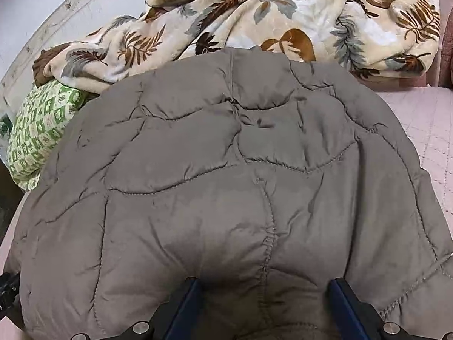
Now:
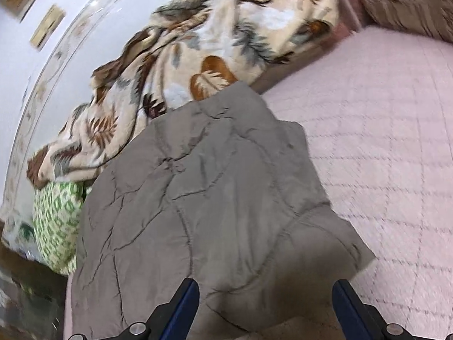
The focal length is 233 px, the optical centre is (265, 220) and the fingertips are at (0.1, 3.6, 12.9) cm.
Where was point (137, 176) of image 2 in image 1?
[180, 102]
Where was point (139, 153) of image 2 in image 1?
[193, 76]
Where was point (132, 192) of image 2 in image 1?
[162, 119]
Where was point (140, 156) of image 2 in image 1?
[195, 80]
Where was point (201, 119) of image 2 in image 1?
[290, 79]
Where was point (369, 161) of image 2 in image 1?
[452, 218]
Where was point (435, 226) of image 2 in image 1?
out of view
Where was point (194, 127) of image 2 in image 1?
[282, 84]
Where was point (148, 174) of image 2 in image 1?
[199, 107]
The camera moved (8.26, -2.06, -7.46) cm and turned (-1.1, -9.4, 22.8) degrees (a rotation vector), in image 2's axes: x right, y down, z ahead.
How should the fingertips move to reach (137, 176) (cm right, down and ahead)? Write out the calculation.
Match in image 1: (180, 102)
Lens distortion: too large to triangulate
Depth ~ 27.1 cm
Right of the camera ~ -17.0 cm
Down from the camera ~ -5.8 cm
From the fingertips = (right, down, depth) - fingertips = (-17.0, -5.8, 27.1) - (0.1, 3.6, 12.9) = (-17.1, -9.4, 14.2) cm
Between the fingers? no
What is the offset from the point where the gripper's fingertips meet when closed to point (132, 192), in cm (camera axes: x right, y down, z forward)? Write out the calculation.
Match in image 1: (162, 119)
Lens distortion: too large to triangulate
Depth ~ 26.5 cm
Right of the camera ~ -17.3 cm
Down from the camera ~ -3.6 cm
From the fingertips = (right, down, depth) - fingertips = (-17.3, -3.6, 26.5) - (0.1, 3.6, 12.9) = (-17.4, -7.2, 13.6) cm
Between the fingers? no
